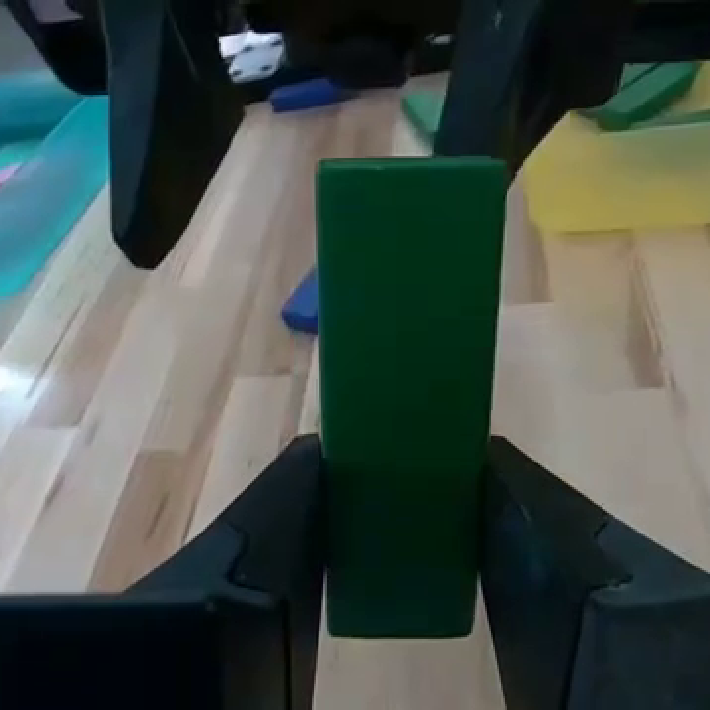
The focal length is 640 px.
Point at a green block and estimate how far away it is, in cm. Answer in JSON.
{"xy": [409, 210], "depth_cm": 8.2}
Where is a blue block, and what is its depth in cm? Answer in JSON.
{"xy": [308, 95], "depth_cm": 56.8}
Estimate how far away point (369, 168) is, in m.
0.080
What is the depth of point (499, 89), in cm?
10.3
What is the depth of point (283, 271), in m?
0.419
